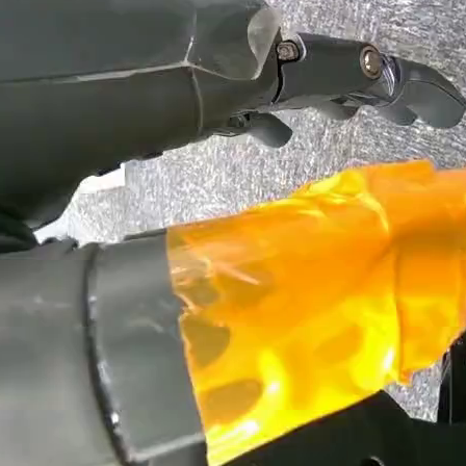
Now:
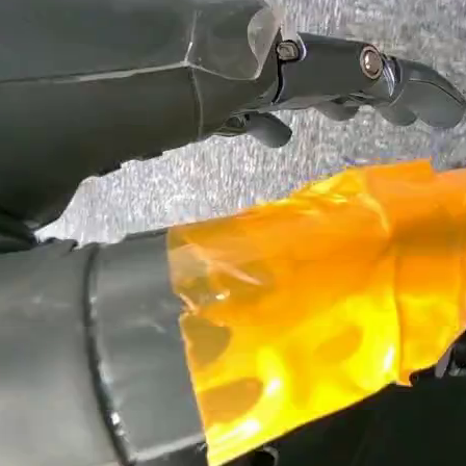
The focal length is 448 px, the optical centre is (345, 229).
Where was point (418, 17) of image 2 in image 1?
[457, 33]
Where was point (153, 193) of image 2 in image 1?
[184, 203]
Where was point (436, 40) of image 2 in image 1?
out of view
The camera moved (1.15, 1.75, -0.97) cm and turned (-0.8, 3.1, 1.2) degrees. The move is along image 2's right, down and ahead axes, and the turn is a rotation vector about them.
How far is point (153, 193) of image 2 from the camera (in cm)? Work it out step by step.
Same point in image 1: (184, 203)
Lens distortion: small
With the camera's turn undone = (184, 203) rotated by (0.8, -3.1, -1.2) degrees = (155, 200)
Disparity in y = 200 − 193 = 7 px, too small to triangulate
Depth ≈ 120.1 cm
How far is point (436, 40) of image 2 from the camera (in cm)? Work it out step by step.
Same point in image 1: out of view, so can't triangulate
Depth ≈ 62.0 cm
